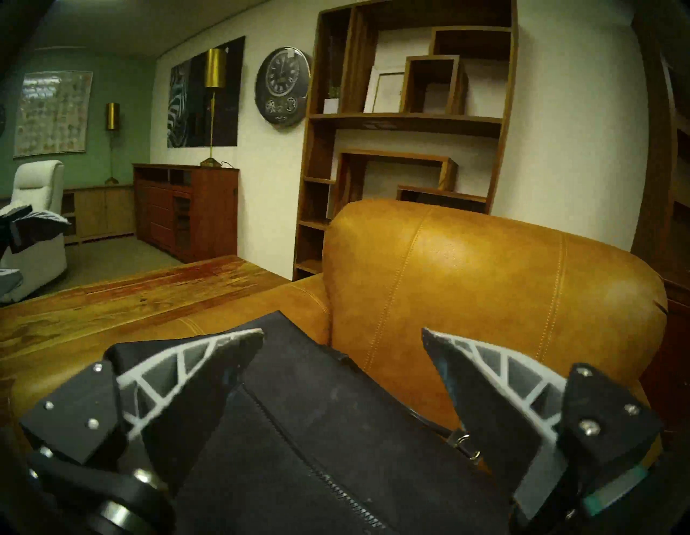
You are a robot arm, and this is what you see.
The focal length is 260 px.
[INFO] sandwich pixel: not in frame
[INFO] zipper position in the image: (346,496)
